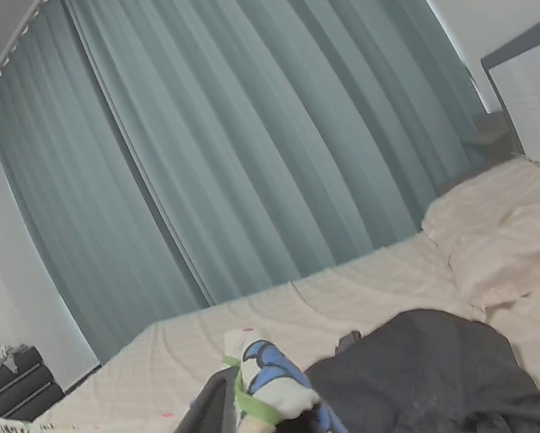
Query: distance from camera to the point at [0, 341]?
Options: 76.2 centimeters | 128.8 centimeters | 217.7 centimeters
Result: 217.7 centimeters
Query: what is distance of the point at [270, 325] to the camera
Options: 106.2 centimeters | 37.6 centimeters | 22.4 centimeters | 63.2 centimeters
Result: 106.2 centimeters
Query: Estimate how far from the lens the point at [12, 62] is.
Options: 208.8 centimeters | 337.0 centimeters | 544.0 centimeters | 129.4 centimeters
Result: 208.8 centimeters
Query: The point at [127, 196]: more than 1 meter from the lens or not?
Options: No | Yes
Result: Yes
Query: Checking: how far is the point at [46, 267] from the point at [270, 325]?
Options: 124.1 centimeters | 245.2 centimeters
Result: 245.2 centimeters
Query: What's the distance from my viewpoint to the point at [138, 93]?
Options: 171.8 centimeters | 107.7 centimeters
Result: 171.8 centimeters
